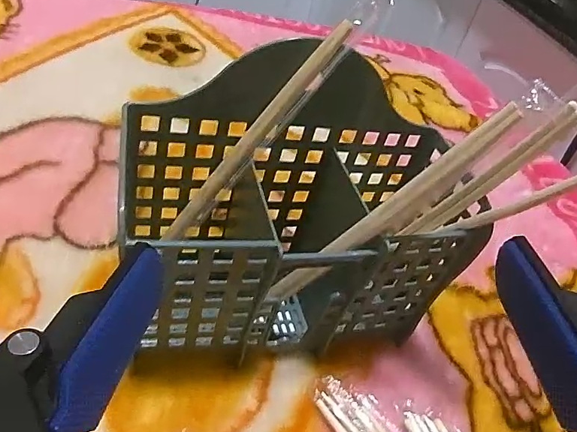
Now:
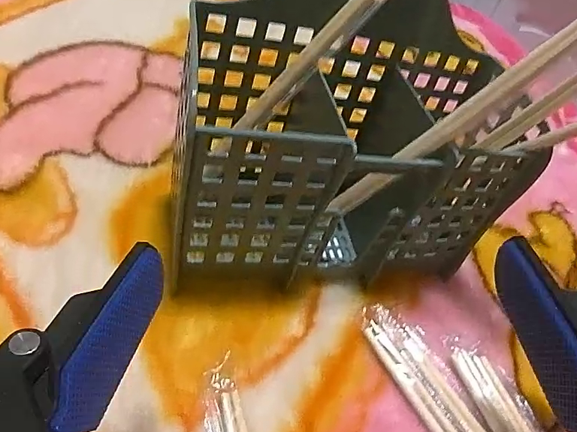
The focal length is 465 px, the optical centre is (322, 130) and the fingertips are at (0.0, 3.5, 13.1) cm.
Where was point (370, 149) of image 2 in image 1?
[312, 228]
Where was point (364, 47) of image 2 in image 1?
[299, 134]
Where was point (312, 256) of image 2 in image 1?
[260, 336]
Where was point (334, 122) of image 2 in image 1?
[264, 222]
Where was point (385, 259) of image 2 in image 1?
[333, 333]
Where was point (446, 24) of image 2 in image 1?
[383, 104]
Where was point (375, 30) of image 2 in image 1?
[308, 118]
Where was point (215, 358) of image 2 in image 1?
out of view
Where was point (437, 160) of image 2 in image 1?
[370, 250]
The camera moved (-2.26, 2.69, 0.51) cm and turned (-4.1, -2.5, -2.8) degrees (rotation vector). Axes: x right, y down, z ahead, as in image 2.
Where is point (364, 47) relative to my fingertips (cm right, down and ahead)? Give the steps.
In image 1: (299, 134)
Lens distortion: small
Without the rotation = (299, 134) rotated by (4.1, 2.5, 2.8) degrees = (320, 100)
Shift in y = 100 - 47 = 53 px
Pixels from centre = 100 - 130 = -30 px
Depth = (focal length * move down - pixels from centre * move ahead) / shift = (465 * 2.69 - (-30) * 0.51) / 53 = (1250.85 - (-15.3)) / 53 = 1266.15 / 53 = 23.9 cm
Right of the camera = (x - centre x) * depth / focal length = (364 - 322) * 23.9 / 465 = 2.2 cm
Down from the camera = (y - centre y) * depth / focal length = (47 - 130) * 23.9 / 465 = -4.3 cm
Offset = (right, down, depth) - fingertips = (2.2, -4.3, 23.9) - (0.0, 3.5, 13.1) = (2.2, -7.8, 10.8) cm
If I closed now, would that point be between the fingertips? no
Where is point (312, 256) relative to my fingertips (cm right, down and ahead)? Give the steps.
In image 1: (260, 336)
Lens distortion: too large to triangulate
Depth by eye: about 22.8 cm
Right of the camera = (x - centre x) * depth / focal length = (312 - 322) * 22.8 / 465 = -0.5 cm
Down from the camera = (y - centre y) * depth / focal length = (256 - 130) * 22.8 / 465 = 6.2 cm
Offset = (right, down, depth) - fingertips = (-0.5, 6.2, 22.8) - (0.0, 3.5, 13.1) = (-0.5, 2.7, 9.7) cm
If I closed now, would that point be between the fingertips? no
